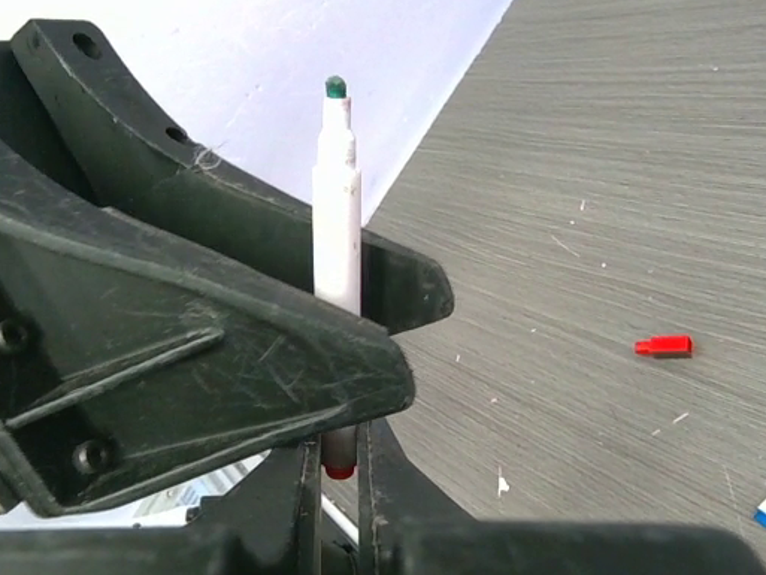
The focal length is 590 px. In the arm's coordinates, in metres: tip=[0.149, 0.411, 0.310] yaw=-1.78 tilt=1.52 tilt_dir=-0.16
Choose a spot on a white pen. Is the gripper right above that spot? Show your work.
White pen: pixel (335, 199)
Where the gripper would land: (337, 419)
Error right in the picture ~ 0.037 m
Error up in the picture ~ 0.013 m
Picture right, in the arm's axes = (cos(yaw), sin(yaw)) = (cos(-1.78), sin(-1.78)) = (-0.208, -0.978)
Picture up, in the arm's axes = (-sin(yaw), cos(yaw)) = (0.978, -0.208)
Move = error right * picture right + error up * picture up = 0.037 * (-0.208, -0.978) + 0.013 * (0.978, -0.208) = (0.005, -0.039) m
Target = tip + move = (0.149, 0.411) + (0.005, -0.039) = (0.154, 0.372) m
Length of the move = sqrt(0.005**2 + (-0.039)**2) = 0.039 m
Lined up (within 0.02 m)? 0.039 >= 0.02, so no
